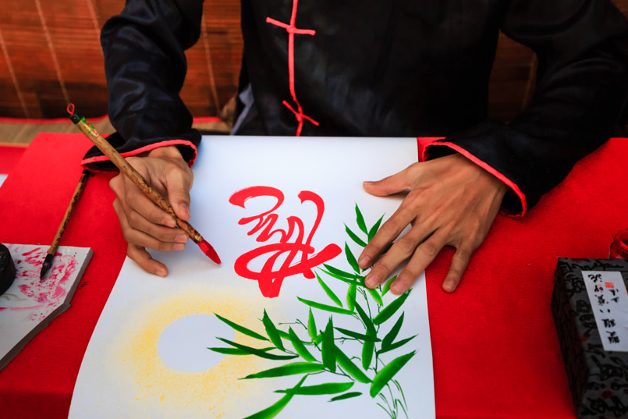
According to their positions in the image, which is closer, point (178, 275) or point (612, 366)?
point (612, 366)

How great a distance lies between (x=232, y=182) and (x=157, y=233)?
16 cm

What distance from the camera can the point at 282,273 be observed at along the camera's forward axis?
69cm

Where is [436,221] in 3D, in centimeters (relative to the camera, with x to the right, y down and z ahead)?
(16, 2, 73)

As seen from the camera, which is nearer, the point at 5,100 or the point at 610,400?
the point at 610,400

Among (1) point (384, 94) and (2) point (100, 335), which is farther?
(1) point (384, 94)

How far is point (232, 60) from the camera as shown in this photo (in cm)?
159

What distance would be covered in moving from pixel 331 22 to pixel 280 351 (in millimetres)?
590

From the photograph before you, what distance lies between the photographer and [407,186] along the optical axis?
786 millimetres

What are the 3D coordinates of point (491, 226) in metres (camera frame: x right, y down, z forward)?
(0.24, 0.02, 0.78)

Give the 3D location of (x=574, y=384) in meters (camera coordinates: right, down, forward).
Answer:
(0.26, 0.17, 0.57)

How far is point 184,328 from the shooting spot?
629mm

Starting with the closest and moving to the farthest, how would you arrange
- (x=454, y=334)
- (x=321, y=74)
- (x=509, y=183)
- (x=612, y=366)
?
1. (x=612, y=366)
2. (x=454, y=334)
3. (x=509, y=183)
4. (x=321, y=74)

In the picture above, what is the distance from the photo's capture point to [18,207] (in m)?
0.81

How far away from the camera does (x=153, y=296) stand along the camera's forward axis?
668mm

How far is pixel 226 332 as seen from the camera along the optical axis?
0.62 metres

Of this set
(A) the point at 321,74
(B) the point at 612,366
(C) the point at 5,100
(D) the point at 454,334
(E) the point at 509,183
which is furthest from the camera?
(C) the point at 5,100

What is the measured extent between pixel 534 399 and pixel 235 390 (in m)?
0.30

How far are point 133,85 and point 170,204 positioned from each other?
299 millimetres

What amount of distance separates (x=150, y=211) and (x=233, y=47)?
988mm

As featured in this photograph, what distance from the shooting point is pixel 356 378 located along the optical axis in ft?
1.91

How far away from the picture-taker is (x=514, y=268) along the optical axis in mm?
717

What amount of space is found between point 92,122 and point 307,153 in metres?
1.00
